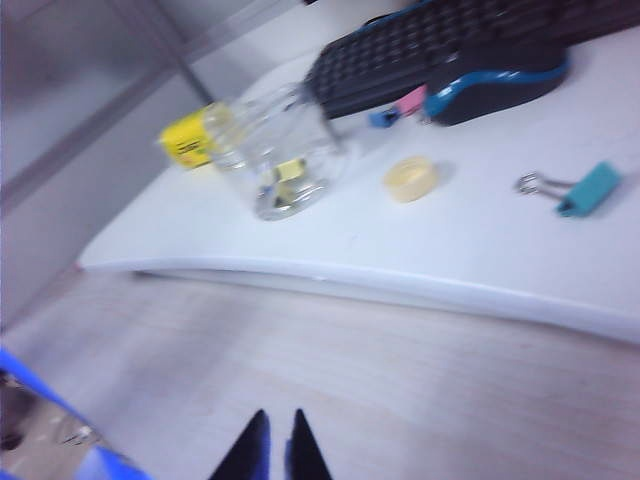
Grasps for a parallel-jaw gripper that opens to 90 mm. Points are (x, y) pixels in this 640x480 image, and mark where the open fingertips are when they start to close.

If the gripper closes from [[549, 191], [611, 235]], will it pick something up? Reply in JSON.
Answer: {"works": true}

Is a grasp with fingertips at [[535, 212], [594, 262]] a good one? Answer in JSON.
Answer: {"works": false, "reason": "slips"}

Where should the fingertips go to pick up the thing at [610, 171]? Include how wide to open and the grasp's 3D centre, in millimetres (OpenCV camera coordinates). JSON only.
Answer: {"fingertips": [[565, 187], [624, 216]], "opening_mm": 35, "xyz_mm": [120, -17, 204]}

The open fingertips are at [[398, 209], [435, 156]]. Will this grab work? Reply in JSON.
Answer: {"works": true}

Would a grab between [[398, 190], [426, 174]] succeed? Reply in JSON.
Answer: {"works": false, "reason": "too_narrow"}

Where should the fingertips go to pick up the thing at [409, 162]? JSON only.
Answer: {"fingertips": [[375, 202], [450, 160]]}

